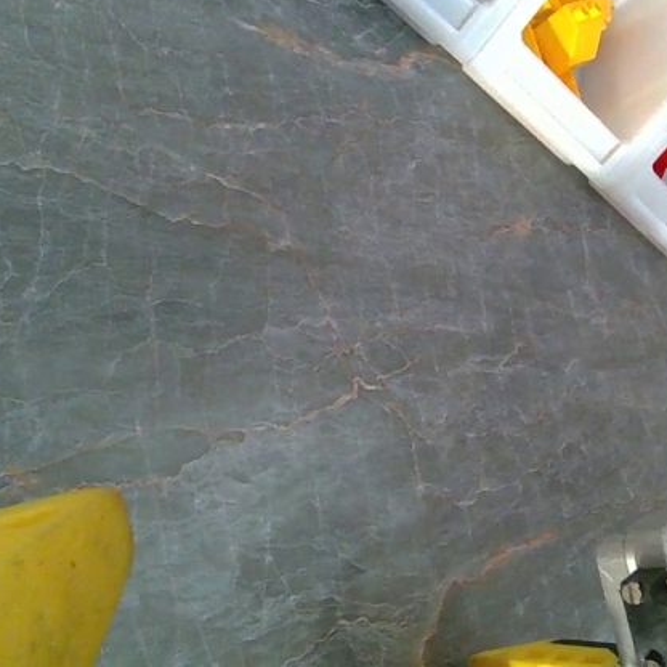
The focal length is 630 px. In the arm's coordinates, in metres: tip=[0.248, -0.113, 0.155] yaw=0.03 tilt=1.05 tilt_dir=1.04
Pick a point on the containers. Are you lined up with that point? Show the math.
Containers: pixel (651, 204)
Spot straight below the gripper: (125, 526)
Gap right in the image ≈ 0.273 m
Gap up in the image ≈ 0.191 m
Image right, in the arm's axes = (cos(yaw), sin(yaw)) = (cos(0.03), sin(0.03)) = (1.000, 0.030)
Image up, in the arm's axes = (-sin(yaw), cos(yaw)) = (-0.030, 1.000)
Move = gap right * image right + gap up * image up = 0.273 * (1.000, 0.030) + 0.191 * (-0.030, 1.000) = (0.267, 0.199) m
New position = tip + move = (0.248, -0.113) + (0.267, 0.199) = (0.515, 0.086) m
Length of the move = sqrt(0.267^2 + 0.199^2) = 0.333 m
Lined up (within 0.02 m)? 0.333 >= 0.02, so no
